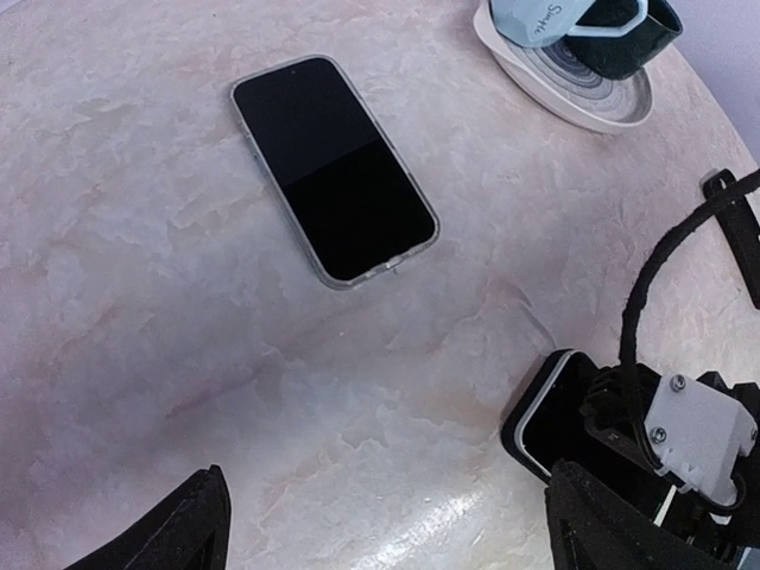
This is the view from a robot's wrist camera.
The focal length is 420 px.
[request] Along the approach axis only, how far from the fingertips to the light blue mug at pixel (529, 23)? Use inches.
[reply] 10.4 inches
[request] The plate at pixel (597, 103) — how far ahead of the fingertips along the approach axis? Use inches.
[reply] 11.1 inches
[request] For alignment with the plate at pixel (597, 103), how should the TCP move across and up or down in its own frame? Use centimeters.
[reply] Right: 18.8 centimeters, up: 9.4 centimeters
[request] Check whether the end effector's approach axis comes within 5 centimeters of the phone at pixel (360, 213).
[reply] Yes
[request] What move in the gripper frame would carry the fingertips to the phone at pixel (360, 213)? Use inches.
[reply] Left: 0.5 inches, up: 0.9 inches, forward: 6.4 inches
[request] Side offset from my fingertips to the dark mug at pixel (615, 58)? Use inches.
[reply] Right: 8.1 inches
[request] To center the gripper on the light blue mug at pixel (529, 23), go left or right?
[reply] Right
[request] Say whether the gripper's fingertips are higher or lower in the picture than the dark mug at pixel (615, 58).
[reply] Lower
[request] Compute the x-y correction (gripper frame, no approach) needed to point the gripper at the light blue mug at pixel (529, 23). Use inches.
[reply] Right: 4.5 inches, up: 6.0 inches
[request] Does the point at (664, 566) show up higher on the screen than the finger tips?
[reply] No
